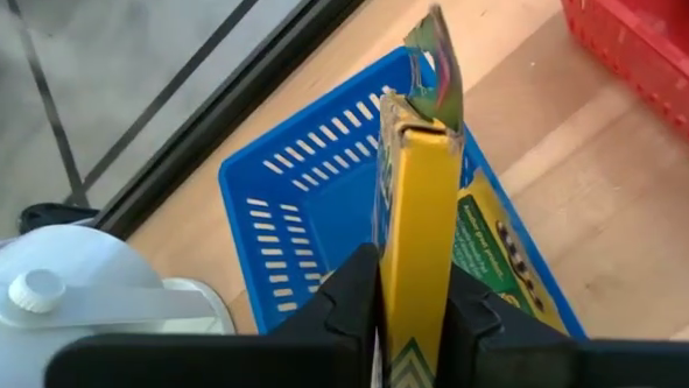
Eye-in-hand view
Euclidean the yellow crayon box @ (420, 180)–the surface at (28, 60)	3.04 m
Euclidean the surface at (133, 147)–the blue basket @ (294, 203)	1.74 m
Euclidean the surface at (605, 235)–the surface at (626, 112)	0.06 m
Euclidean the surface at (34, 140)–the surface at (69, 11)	0.78 m
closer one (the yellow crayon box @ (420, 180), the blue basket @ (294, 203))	The yellow crayon box
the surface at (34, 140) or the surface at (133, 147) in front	The surface at (133, 147)
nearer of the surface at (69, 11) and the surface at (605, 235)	The surface at (605, 235)
